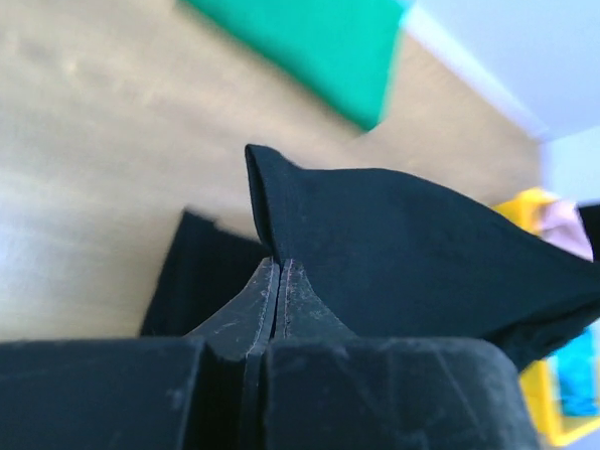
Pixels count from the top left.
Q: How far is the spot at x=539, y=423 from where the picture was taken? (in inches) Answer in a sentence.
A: The camera is separated from the spot at x=539, y=423 by 21.9 in.
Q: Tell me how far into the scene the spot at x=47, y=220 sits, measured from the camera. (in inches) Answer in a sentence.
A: Measured from the camera, the spot at x=47, y=220 is 10.6 in away.
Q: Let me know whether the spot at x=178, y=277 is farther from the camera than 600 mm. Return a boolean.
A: False
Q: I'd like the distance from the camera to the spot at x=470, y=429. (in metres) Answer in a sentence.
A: The camera sees the spot at x=470, y=429 at a depth of 0.030 m.
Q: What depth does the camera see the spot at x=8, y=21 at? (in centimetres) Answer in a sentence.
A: Relative to the camera, the spot at x=8, y=21 sits at a depth of 27.5 cm.
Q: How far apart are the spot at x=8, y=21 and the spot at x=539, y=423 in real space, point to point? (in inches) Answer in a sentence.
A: The Euclidean distance from the spot at x=8, y=21 to the spot at x=539, y=423 measures 29.4 in.
